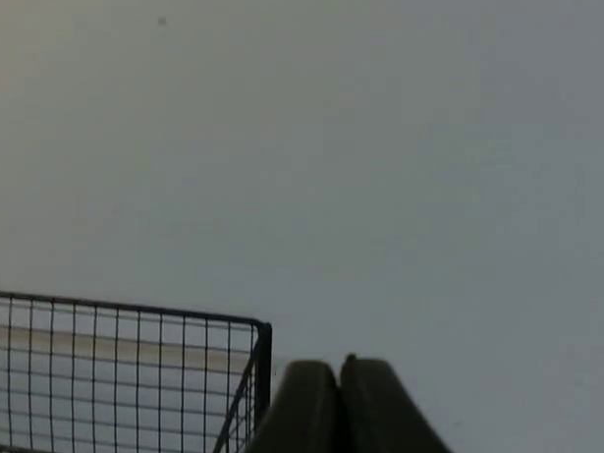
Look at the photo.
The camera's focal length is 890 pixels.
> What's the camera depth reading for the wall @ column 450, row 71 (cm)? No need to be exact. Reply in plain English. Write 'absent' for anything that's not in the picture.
It's 45 cm away.
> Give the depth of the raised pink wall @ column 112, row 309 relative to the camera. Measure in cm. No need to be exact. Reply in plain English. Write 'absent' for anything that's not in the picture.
absent
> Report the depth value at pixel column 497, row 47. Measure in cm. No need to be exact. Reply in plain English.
It's about 44 cm away.
